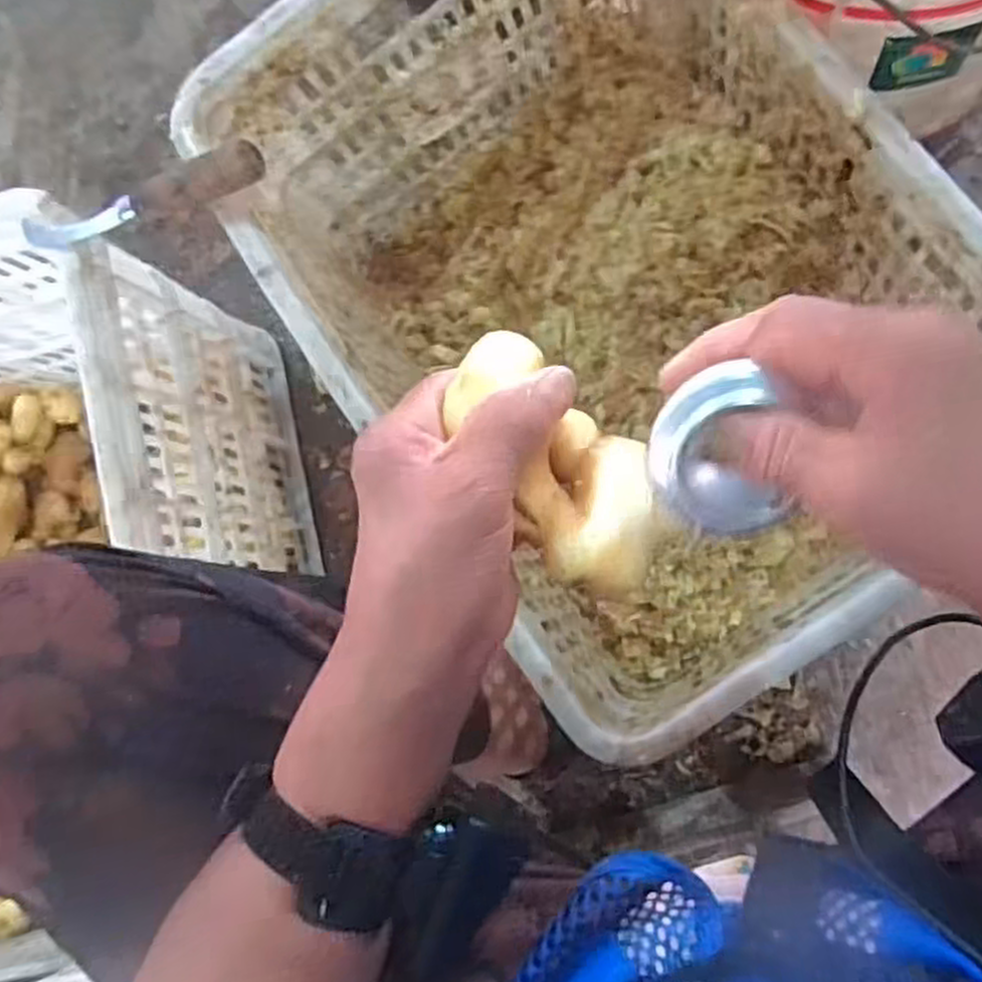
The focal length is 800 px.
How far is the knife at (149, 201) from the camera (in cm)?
51.9
